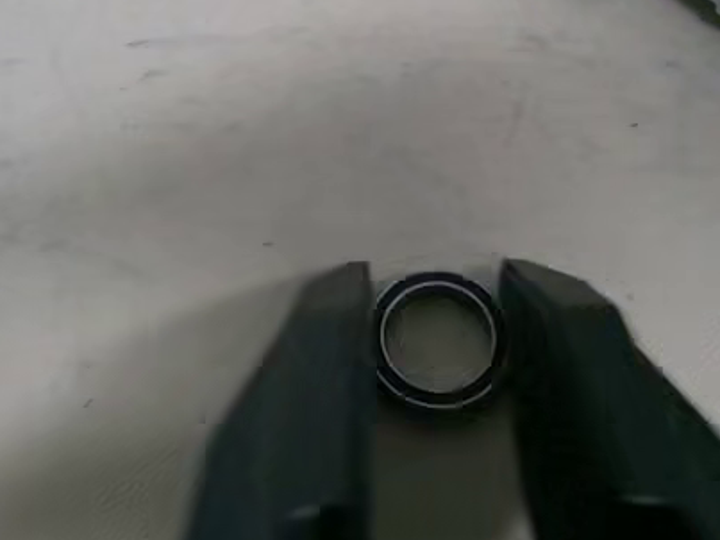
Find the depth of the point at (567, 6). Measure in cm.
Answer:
12.4
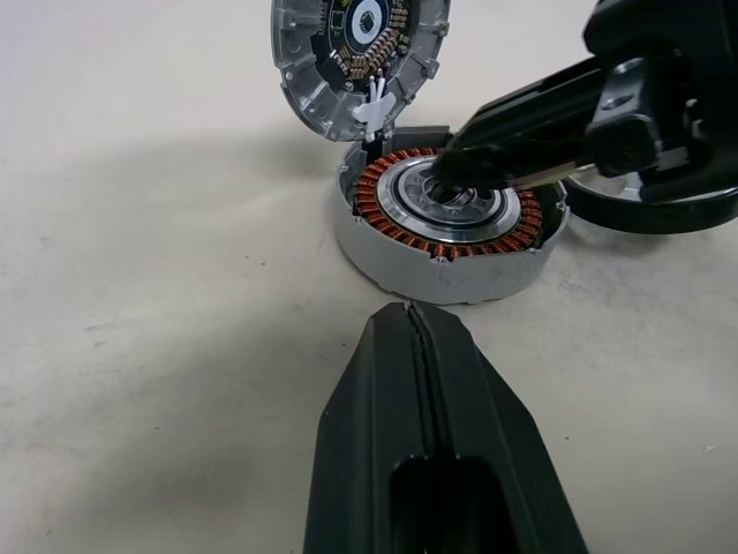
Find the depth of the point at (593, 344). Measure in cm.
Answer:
16.3
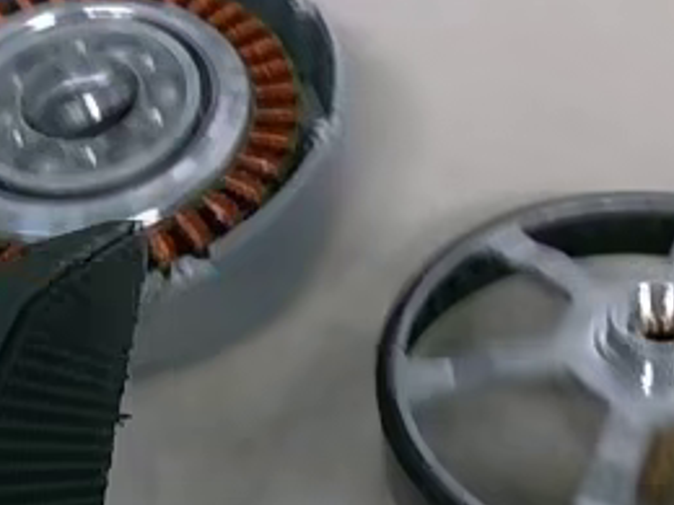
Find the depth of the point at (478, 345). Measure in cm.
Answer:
17.7
